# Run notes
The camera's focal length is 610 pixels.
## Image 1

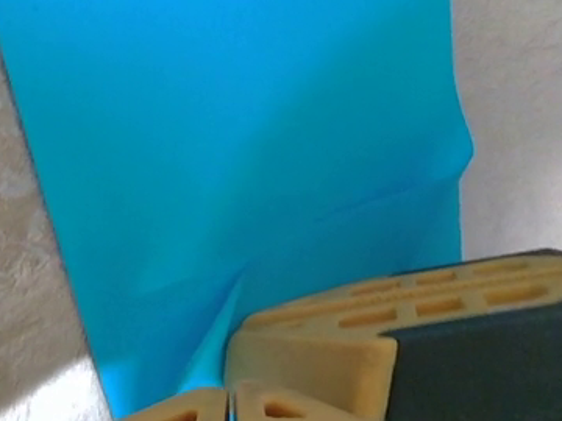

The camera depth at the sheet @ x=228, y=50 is 4 in.
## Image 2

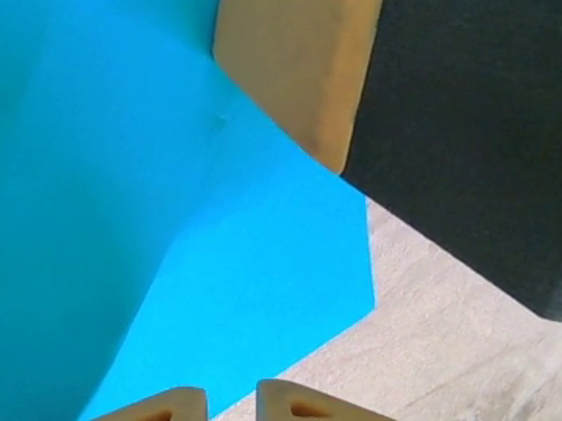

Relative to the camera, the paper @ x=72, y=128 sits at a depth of 4 in.
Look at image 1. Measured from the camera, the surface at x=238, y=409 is 3 in away.
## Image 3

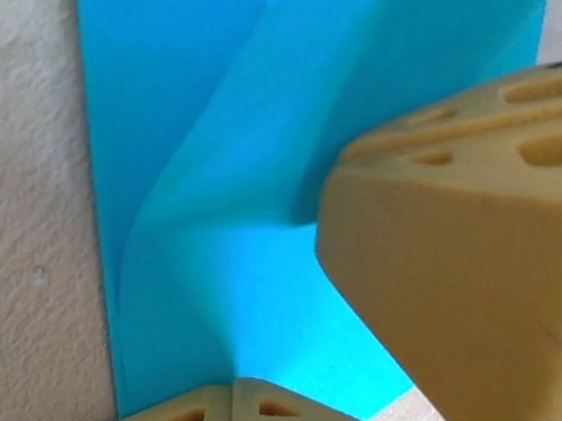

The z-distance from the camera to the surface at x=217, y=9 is 3 in.
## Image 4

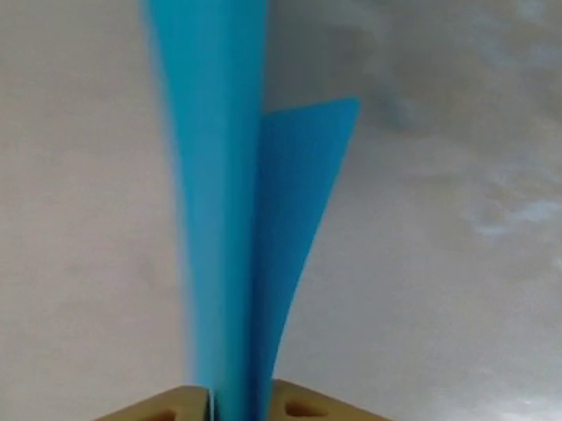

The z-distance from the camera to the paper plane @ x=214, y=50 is 6 in.
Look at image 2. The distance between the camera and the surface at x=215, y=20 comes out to 4 in.
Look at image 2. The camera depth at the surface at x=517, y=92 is 3 in.
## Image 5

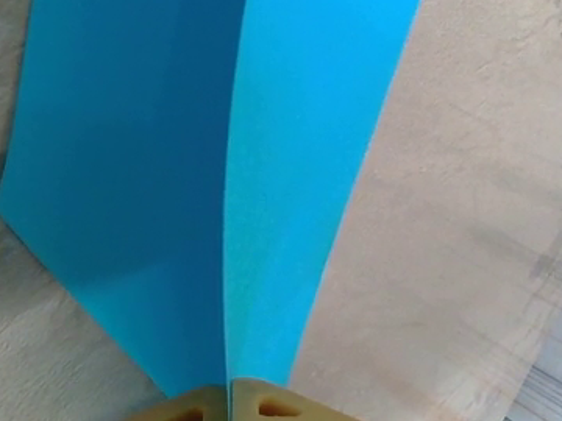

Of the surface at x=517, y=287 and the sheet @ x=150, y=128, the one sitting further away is the surface at x=517, y=287.
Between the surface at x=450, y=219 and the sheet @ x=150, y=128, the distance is 7 in.
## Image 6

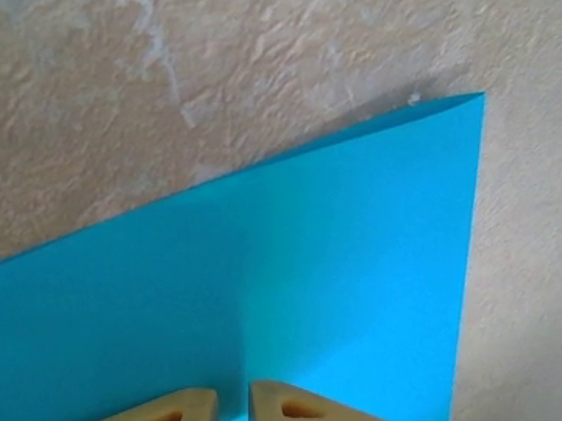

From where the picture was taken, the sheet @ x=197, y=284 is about 3 in away.
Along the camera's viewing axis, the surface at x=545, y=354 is 6 in out.
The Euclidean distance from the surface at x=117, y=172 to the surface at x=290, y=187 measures 1 in.
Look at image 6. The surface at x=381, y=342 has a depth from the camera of 4 in.
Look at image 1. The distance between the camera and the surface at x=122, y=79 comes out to 4 in.
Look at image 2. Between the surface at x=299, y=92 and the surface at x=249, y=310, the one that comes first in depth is the surface at x=299, y=92.
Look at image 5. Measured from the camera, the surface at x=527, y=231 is 14 in away.
